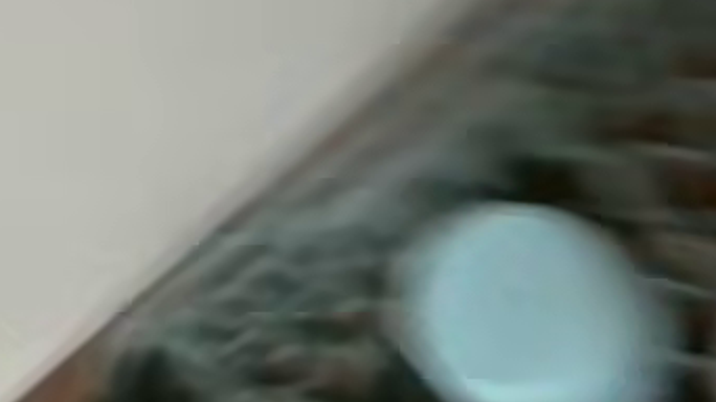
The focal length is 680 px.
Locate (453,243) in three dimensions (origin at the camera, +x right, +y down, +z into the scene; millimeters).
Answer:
(48, 21, 364)

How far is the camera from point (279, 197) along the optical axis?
16.94 inches

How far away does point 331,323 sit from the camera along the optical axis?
0.48 meters

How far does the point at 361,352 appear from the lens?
459 mm

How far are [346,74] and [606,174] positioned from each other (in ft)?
0.70

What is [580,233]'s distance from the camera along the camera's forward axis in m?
0.33

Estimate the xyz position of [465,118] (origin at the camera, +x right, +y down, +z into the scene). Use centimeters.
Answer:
(6.6, -5.3, 43.9)

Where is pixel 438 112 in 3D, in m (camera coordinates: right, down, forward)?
(0.048, -0.056, 0.429)

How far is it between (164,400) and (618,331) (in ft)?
1.06

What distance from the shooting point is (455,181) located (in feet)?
1.55

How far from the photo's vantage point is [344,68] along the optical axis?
536mm

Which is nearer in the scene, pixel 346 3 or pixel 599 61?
pixel 599 61

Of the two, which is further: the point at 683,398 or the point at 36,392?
the point at 36,392

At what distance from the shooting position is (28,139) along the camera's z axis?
446 mm

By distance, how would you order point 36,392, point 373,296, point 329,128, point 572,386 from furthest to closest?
point 36,392, point 329,128, point 373,296, point 572,386

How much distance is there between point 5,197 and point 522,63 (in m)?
0.37

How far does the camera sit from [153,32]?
434 millimetres

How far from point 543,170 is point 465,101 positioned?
0.212 feet

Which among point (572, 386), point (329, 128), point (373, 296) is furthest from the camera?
point (329, 128)

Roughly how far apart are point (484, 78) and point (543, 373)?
0.598 ft

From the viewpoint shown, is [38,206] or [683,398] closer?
[683,398]

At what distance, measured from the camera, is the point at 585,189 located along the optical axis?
0.42m

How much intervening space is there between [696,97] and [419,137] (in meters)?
0.15
